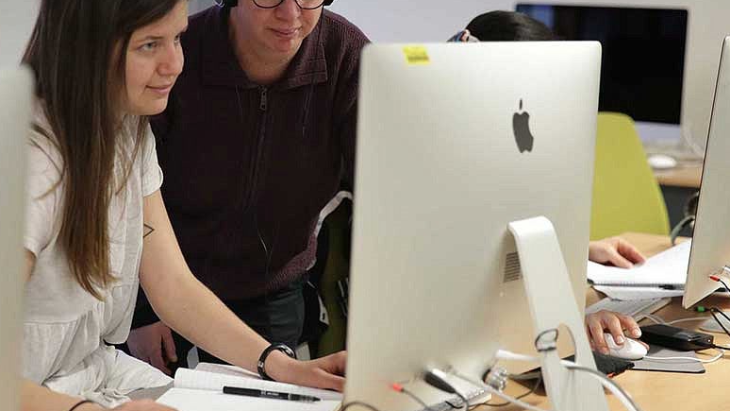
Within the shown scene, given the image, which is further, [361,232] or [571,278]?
[571,278]

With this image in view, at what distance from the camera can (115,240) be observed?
1.54 metres

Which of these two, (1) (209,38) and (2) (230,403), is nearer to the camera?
(2) (230,403)

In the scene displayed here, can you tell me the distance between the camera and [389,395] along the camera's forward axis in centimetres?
119

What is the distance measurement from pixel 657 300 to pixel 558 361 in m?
0.83

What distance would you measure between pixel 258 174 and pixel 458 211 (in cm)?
94

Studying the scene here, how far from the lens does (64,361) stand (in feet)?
4.98

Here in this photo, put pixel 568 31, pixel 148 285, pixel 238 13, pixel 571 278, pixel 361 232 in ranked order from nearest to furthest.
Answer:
pixel 361 232
pixel 571 278
pixel 148 285
pixel 238 13
pixel 568 31

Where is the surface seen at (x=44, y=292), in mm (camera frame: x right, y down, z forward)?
(-407, 110, 1448)

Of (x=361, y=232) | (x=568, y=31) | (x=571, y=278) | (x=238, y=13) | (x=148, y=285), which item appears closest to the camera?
(x=361, y=232)

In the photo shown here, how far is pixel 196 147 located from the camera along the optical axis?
6.80 ft

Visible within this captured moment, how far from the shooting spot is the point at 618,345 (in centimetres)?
168

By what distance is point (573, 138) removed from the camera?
1.38 m

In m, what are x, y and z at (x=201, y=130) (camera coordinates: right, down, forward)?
(-0.30, -0.14, 2.06)

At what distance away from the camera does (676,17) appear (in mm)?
3808

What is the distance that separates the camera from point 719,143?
170 centimetres

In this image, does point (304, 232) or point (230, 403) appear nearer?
point (230, 403)

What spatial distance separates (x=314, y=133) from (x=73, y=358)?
740mm

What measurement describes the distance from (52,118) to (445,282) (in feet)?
1.85

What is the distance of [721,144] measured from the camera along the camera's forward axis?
170 cm

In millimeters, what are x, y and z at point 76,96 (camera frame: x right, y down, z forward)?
(-365, -138, 1443)

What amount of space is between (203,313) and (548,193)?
1.91 ft

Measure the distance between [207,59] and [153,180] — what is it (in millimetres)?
447
